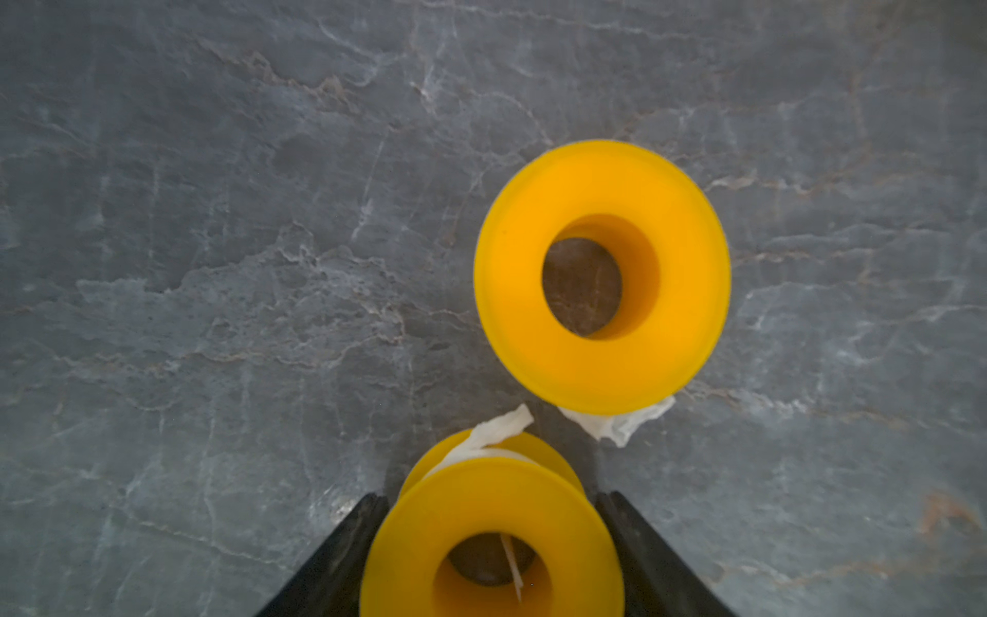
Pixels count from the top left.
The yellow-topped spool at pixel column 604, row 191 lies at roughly 8 centimetres from the camera.
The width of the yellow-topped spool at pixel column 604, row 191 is 6 centimetres.
